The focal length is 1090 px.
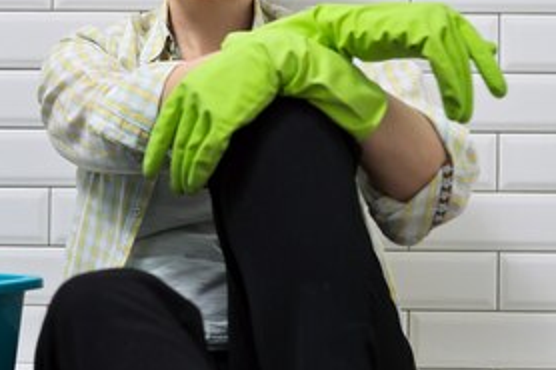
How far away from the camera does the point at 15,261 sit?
160 cm

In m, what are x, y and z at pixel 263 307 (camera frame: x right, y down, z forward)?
(-0.01, 0.11, 0.94)

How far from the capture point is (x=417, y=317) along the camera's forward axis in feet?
5.39

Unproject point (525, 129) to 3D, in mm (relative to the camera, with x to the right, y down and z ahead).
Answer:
(365, -84, 1654)

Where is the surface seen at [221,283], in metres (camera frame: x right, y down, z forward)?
(-0.07, 0.12, 1.28)

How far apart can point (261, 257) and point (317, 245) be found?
5 cm

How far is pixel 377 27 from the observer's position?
41.2 inches

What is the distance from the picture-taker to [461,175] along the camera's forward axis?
1.18 metres

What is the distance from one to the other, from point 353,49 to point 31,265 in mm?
737

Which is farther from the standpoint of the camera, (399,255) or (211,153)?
(399,255)

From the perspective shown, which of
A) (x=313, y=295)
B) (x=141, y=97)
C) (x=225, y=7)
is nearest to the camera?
(x=313, y=295)

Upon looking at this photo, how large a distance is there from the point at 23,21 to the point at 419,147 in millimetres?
738

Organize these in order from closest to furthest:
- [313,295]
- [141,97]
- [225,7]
[313,295] → [141,97] → [225,7]

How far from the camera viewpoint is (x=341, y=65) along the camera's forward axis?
1.01 metres

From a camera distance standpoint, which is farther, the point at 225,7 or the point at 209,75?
the point at 225,7

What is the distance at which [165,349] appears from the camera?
905 millimetres

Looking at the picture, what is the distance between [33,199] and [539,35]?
31.2 inches

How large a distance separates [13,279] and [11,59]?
509 millimetres

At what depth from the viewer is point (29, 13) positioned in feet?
5.24

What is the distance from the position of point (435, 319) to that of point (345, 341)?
2.46 ft

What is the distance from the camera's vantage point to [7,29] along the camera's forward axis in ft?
5.23

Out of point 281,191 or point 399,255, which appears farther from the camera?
point 399,255

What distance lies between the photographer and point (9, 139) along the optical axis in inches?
62.8
